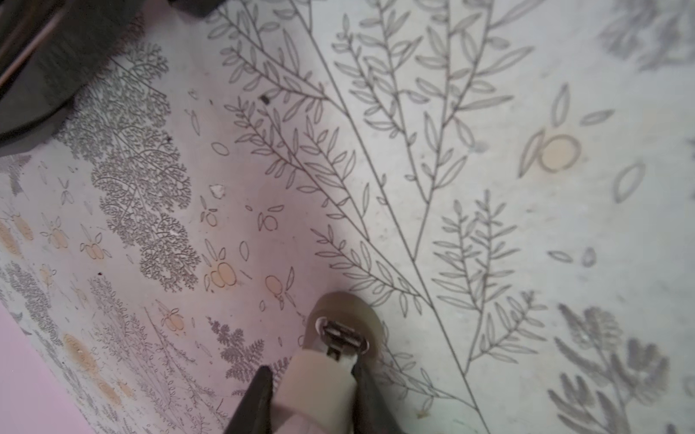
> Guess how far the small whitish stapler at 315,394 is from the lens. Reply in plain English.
The camera sees the small whitish stapler at 315,394 at a depth of 7.7 centimetres.
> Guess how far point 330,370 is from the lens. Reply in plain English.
The camera sees point 330,370 at a depth of 8.3 centimetres.
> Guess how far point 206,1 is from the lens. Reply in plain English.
The camera sees point 206,1 at a depth of 7.5 centimetres.
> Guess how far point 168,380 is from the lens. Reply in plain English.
The camera sees point 168,380 at a depth of 18.4 centimetres.
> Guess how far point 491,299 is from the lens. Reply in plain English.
The camera sees point 491,299 at a depth of 8.9 centimetres.
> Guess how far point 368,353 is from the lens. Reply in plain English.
The camera sees point 368,353 at a depth of 10.3 centimetres.
